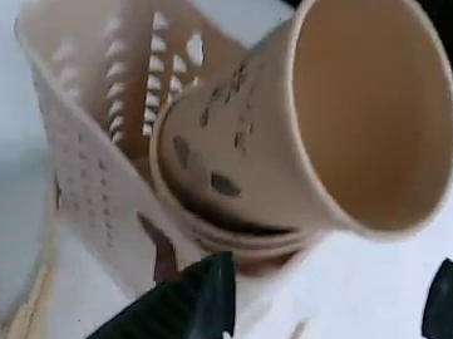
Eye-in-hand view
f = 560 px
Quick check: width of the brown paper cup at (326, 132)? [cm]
9.1
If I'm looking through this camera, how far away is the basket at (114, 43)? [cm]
28.1
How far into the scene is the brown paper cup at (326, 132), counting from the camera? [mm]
217
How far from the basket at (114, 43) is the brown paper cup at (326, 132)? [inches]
5.1
